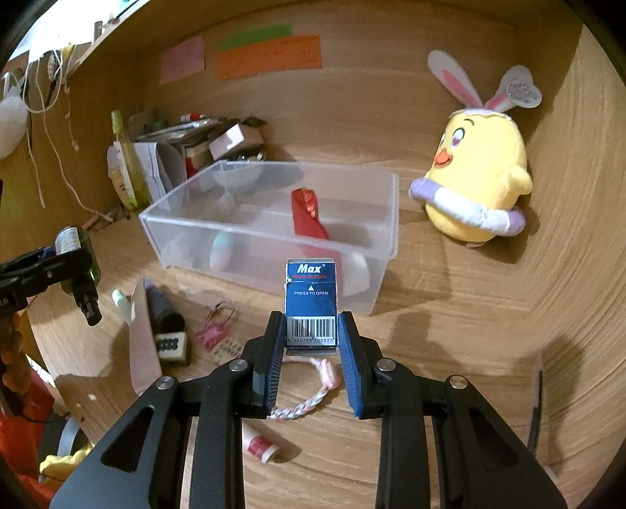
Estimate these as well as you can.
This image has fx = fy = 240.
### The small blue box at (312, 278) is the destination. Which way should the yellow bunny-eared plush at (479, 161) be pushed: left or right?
Left.

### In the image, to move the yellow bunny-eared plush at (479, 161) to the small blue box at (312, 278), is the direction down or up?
Down.

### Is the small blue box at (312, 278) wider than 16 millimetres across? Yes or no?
Yes.

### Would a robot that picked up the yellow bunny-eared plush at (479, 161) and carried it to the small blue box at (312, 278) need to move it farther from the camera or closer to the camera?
Closer.

